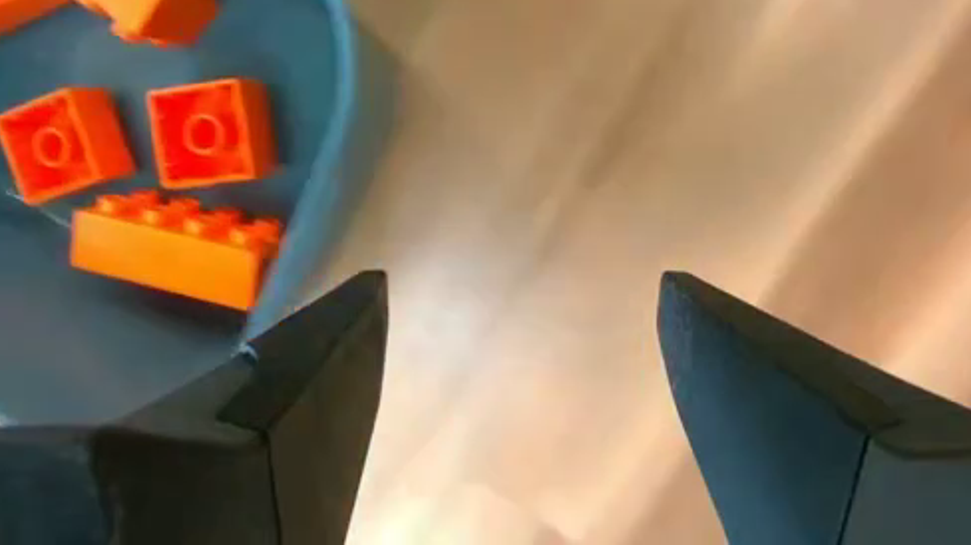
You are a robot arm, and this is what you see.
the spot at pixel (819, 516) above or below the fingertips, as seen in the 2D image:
below
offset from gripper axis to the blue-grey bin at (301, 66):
left: 7.0 centimetres, then up: 2.1 centimetres
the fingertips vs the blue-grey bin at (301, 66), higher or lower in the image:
lower
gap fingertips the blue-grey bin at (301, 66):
14.7 centimetres
